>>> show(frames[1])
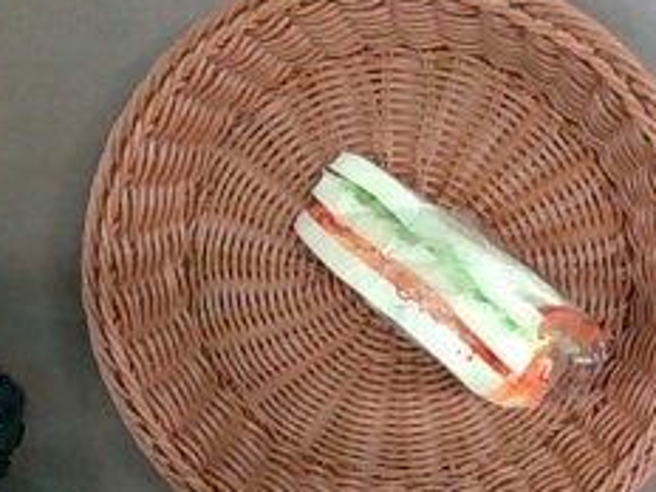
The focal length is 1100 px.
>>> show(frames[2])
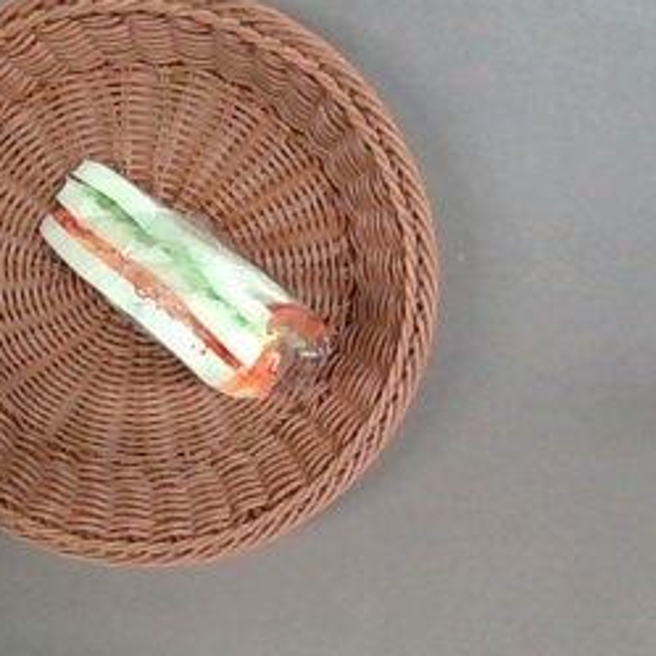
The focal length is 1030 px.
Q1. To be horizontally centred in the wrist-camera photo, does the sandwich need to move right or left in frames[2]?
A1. right

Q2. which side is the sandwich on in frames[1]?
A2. right

